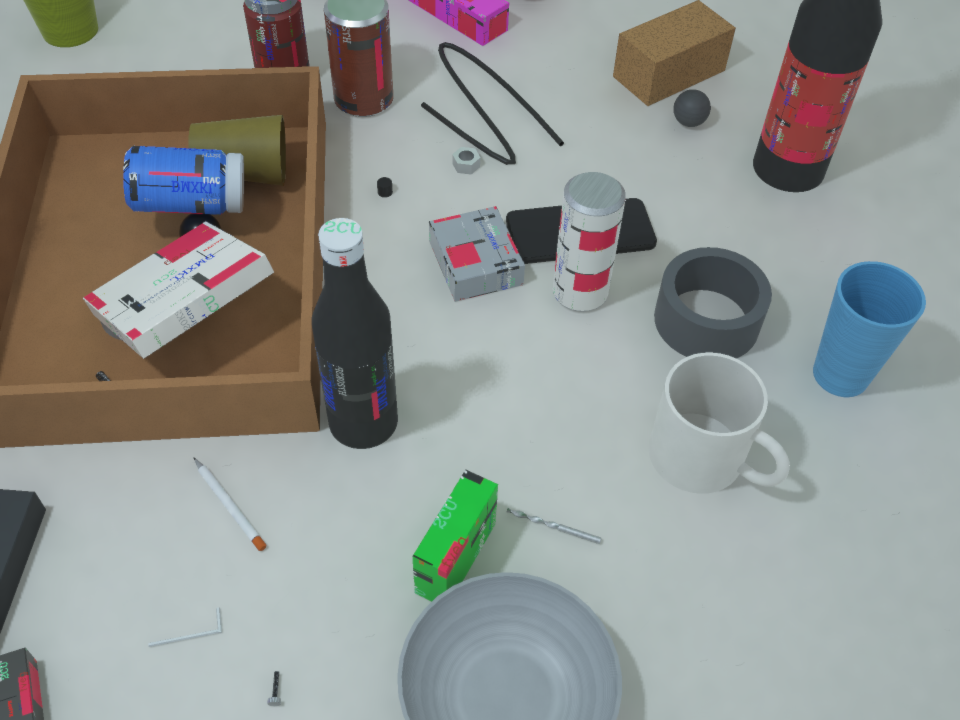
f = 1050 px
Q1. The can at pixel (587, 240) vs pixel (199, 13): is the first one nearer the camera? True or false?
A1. True.

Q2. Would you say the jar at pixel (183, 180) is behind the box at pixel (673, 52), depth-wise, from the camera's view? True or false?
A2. False.

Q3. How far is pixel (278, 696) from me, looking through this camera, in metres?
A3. 0.763 m.

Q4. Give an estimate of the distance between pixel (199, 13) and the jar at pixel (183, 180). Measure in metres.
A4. 0.395 m.

